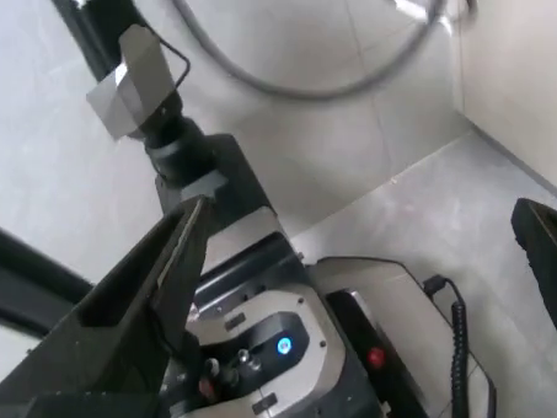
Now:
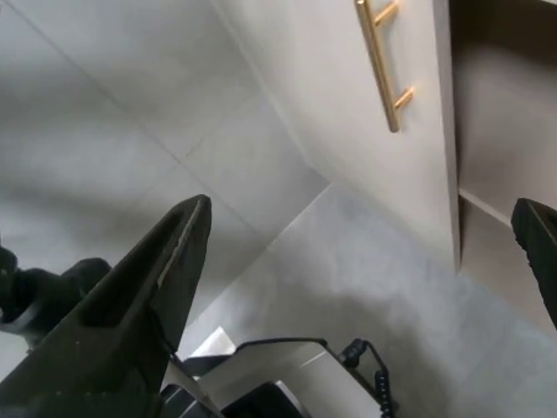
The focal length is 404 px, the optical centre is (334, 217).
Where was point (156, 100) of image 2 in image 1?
out of view
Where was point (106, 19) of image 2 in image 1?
out of view
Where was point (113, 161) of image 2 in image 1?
[313, 32]
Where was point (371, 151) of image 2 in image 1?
out of view
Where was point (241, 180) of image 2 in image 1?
[398, 95]
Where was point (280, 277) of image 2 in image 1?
[400, 205]
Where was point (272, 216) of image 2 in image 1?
[407, 147]
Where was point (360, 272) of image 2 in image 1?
[484, 213]
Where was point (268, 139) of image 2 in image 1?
[434, 62]
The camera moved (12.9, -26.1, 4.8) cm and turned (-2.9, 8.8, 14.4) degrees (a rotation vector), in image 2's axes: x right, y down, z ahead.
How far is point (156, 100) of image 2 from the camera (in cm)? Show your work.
Match in image 1: out of view, so can't triangulate
Depth by eye ~ 66.3 cm
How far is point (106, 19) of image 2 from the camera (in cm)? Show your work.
Match in image 1: out of view, so can't triangulate
Depth by eye ~ 55.1 cm
